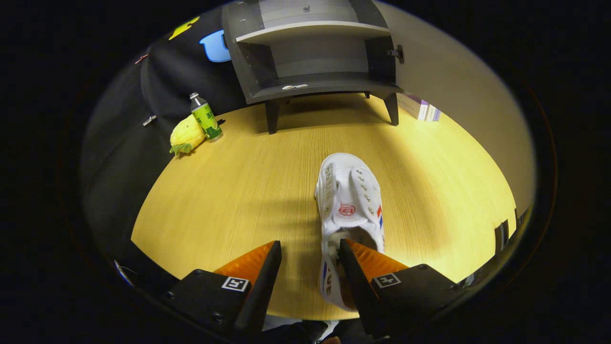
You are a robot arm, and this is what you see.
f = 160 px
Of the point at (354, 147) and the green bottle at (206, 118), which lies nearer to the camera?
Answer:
point at (354, 147)
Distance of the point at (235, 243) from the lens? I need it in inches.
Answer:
8.9
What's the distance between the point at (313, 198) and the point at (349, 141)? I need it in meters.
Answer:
0.187
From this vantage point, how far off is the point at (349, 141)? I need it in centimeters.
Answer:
35.2
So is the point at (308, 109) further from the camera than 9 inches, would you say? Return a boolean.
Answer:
True
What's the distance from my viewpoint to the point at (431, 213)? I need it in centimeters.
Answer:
19.6
